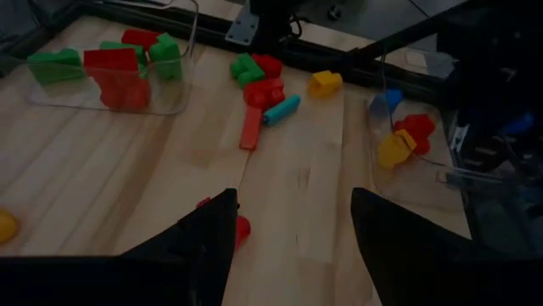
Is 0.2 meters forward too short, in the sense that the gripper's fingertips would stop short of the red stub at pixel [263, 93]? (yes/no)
Yes

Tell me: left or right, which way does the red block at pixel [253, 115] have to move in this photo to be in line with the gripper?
Right

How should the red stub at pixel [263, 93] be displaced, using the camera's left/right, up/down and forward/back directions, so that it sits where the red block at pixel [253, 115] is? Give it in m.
0.015 meters left, 0.038 meters down and 0.016 meters back

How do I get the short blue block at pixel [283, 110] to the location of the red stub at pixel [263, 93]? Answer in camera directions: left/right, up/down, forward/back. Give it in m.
0.033 meters left, 0.028 meters up and 0.005 meters forward

